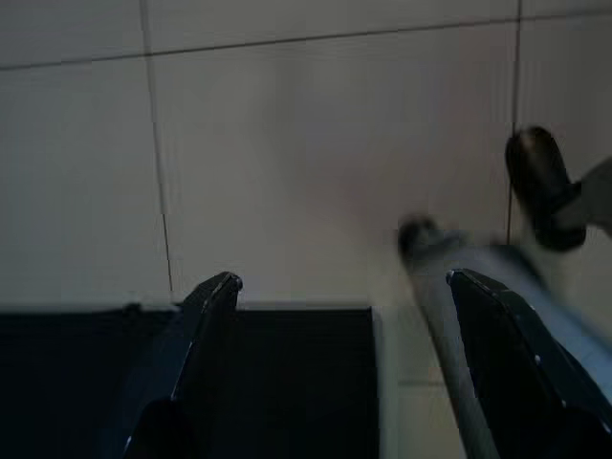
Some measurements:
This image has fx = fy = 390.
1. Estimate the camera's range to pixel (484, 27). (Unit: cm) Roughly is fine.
56 centimetres
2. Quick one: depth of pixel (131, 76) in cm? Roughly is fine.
63 centimetres
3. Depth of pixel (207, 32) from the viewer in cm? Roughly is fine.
60 centimetres
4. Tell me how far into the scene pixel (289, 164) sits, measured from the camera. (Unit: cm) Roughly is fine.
62 centimetres
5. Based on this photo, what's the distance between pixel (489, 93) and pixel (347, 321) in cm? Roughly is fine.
41 centimetres
